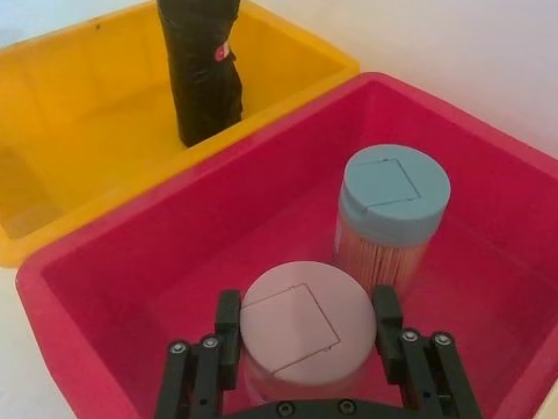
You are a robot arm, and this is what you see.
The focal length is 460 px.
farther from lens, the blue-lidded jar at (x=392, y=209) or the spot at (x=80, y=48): the spot at (x=80, y=48)
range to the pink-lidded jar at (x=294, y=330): 0.161 meters
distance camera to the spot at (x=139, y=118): 0.370 meters
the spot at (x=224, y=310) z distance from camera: 0.163 meters
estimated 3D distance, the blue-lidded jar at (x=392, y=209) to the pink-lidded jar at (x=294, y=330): 0.074 meters
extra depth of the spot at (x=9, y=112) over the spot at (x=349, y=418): 0.217 meters
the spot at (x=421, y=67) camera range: 0.344 meters
